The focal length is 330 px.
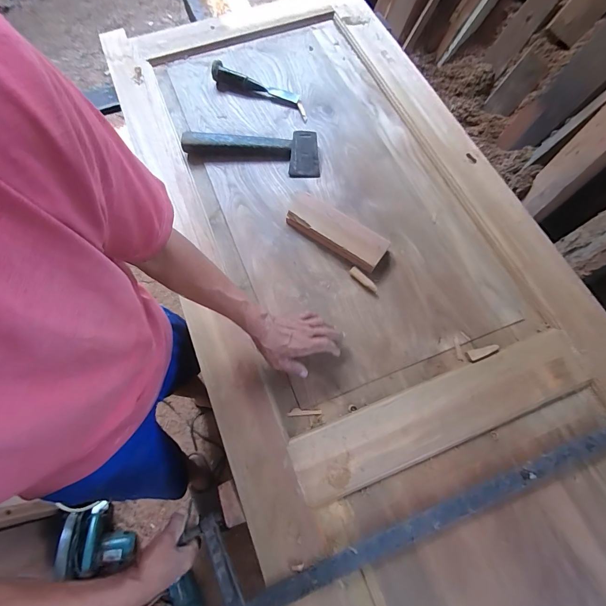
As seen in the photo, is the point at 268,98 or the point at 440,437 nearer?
the point at 440,437

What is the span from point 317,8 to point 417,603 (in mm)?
1442

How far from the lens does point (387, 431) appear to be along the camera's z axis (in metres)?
0.602

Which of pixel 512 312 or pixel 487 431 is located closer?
pixel 487 431

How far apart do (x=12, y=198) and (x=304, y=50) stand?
1.017 metres

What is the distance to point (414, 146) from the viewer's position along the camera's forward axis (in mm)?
841

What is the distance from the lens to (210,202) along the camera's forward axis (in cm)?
75.7

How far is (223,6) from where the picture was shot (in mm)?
1024

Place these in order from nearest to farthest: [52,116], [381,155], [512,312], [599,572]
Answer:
[52,116] < [599,572] < [512,312] < [381,155]

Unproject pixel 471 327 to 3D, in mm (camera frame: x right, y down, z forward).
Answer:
(337, 50, 683)

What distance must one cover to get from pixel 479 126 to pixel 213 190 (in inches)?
37.00

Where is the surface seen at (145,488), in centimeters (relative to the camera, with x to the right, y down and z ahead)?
(-33.4, 39.1, 66.2)

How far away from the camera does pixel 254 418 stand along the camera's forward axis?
59.8 cm

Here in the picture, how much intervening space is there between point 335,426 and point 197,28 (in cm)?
112.0

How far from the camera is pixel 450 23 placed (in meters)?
1.165

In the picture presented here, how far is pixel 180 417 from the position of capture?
122.5 centimetres

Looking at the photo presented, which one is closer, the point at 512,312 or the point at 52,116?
the point at 52,116

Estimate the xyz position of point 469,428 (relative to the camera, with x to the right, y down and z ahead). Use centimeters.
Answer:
(29.8, 22.8, 60.8)

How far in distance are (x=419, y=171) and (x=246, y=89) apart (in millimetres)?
496

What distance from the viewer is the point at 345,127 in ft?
2.794

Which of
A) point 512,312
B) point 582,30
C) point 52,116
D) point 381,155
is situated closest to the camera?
point 52,116

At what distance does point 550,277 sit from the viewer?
0.734m

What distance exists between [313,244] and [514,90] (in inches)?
34.78
